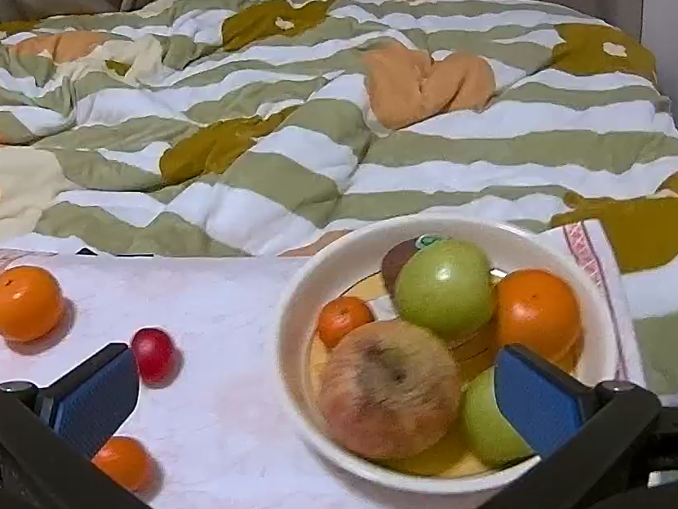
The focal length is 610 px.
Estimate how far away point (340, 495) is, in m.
0.296
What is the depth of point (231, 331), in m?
0.394
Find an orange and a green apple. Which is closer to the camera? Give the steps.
Orange: at (24, 303), depth ≈ 38.2 cm
Green apple: at (441, 288), depth ≈ 30.9 cm
Depths: 30.9 < 38.2
Closer: green apple
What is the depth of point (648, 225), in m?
0.537
